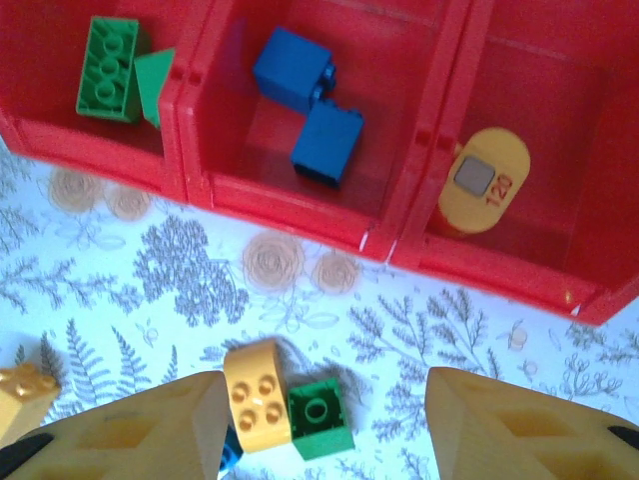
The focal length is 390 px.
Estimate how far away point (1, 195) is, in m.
0.269
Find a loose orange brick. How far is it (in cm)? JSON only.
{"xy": [257, 397], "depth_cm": 22.4}
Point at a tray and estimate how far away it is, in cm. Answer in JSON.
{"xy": [290, 215], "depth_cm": 21.8}
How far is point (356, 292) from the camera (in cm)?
24.9
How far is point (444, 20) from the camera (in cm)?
18.4
